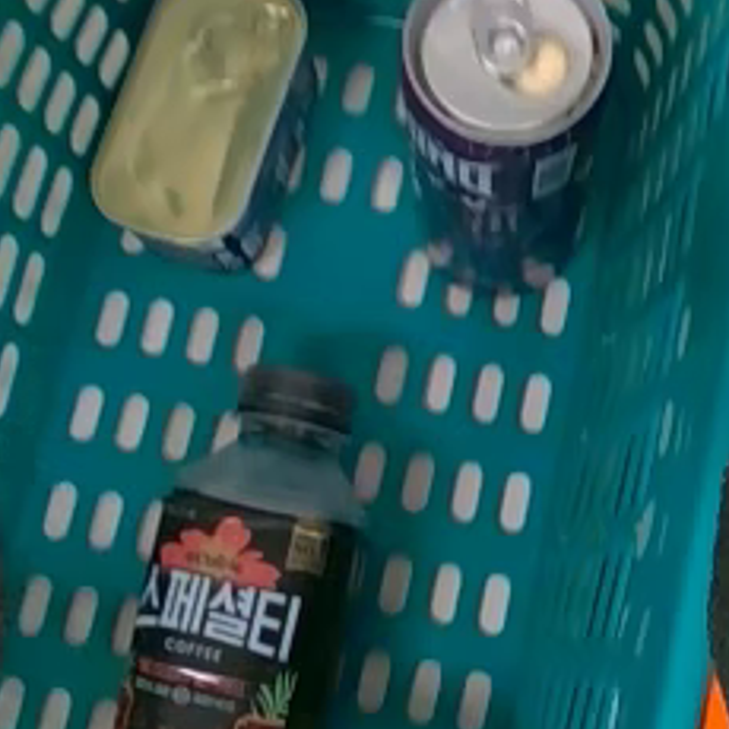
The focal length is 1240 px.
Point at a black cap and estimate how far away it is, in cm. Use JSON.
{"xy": [302, 397], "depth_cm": 40.8}
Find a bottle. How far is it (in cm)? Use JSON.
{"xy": [261, 524], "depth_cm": 38.6}
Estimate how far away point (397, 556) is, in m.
0.451
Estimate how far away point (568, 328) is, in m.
0.463
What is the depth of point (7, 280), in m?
0.432
